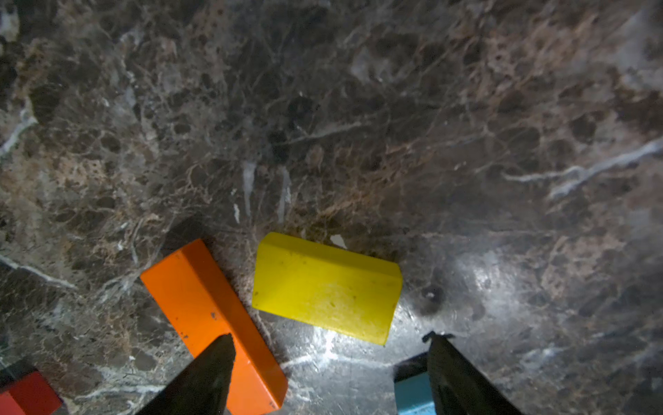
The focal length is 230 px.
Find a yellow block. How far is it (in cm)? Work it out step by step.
Position in the image: (323, 286)
Edges: (256, 269), (395, 306)
Size in pixels = sqrt((395 - 256)^2 + (306 - 269)^2) = 144 px
True size: about 5.9 cm
Depth = focal length * true size / size in pixels = 230 * 5.9 / 144 = 9.4 cm
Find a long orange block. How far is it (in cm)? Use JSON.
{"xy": [190, 288], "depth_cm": 10.7}
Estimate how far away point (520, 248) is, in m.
0.10
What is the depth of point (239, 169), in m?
0.10
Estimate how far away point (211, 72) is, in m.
0.10
